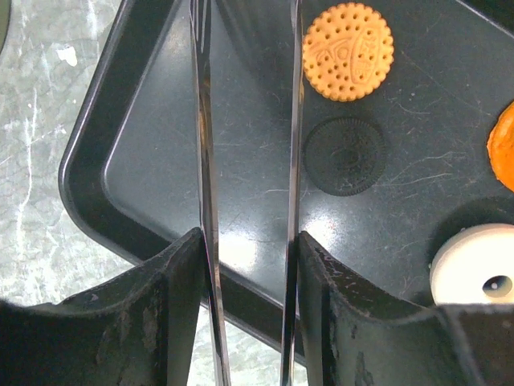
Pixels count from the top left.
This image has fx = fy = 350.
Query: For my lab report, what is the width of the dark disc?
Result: 0.045 meters
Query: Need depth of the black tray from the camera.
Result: 0.180 meters
